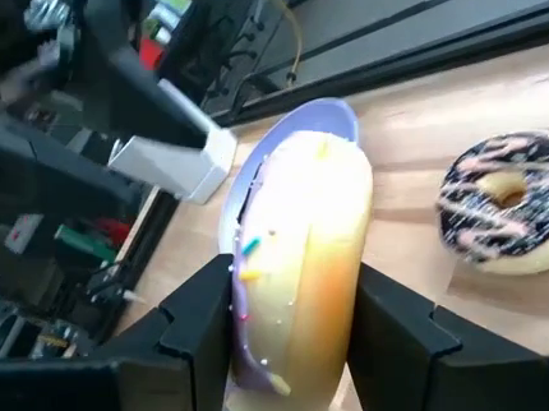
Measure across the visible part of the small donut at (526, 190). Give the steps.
Real span ≈ 7.6 cm
Opposite edges: (525, 132), (525, 273)
Span in the image = 273 - 132 = 141 px
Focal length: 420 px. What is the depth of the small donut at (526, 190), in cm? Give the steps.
Depth = focal length × real span / span in the image = 420 × 7.6 / 141 = 22.6 cm
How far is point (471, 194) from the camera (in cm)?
23.4
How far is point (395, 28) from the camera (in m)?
2.043
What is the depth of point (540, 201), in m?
0.202
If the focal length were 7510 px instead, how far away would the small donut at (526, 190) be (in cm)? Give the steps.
Depth = focal length × real span / span in the image = 7510 × 7.6 / 141 = 404.8 cm
